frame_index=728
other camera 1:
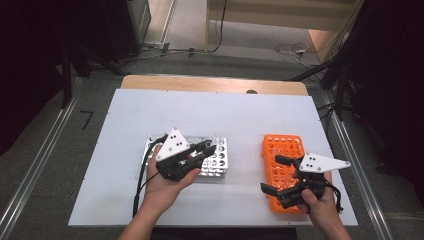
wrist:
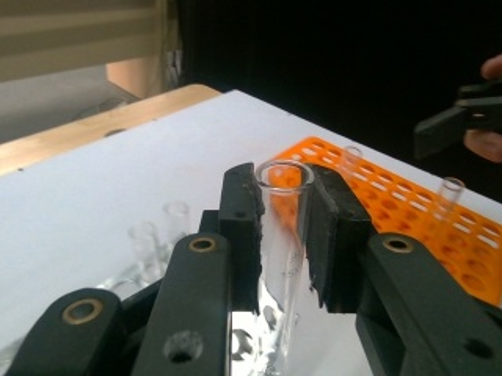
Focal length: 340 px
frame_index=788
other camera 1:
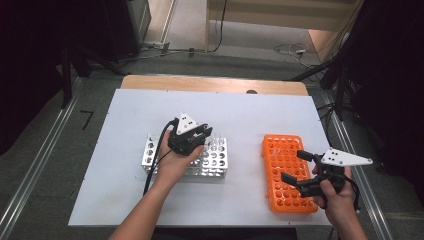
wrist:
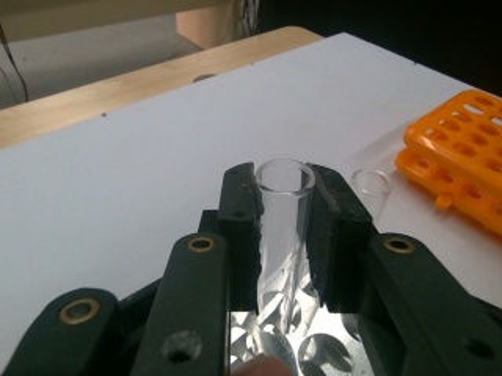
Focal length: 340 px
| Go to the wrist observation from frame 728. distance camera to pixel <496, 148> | 23 cm |
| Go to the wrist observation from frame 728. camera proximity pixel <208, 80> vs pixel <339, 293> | pixel <339, 293> |
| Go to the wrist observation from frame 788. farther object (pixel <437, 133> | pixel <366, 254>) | pixel <437, 133> |
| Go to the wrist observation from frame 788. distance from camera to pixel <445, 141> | 26 cm |
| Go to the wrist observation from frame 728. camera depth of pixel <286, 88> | 133 cm |
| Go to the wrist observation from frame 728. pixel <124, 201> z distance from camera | 37 cm |
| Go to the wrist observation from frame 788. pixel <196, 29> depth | 197 cm |
